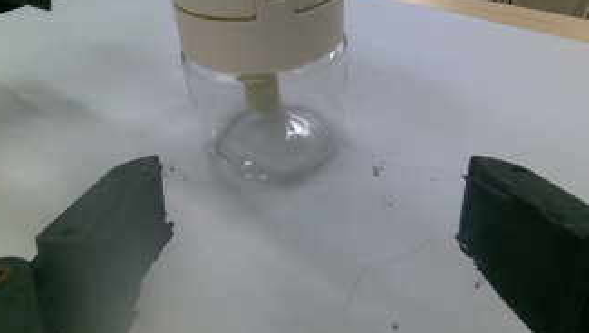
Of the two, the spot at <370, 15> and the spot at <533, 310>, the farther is the spot at <370, 15>.
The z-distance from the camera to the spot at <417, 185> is 21.2 centimetres.
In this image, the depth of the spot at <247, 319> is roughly 16.2 centimetres.
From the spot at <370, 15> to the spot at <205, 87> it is 24.4 centimetres.
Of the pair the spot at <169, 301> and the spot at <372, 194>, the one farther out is the spot at <372, 194>.
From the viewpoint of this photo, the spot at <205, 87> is 18.1 centimetres away.
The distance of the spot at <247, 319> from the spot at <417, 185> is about 11.1 centimetres.
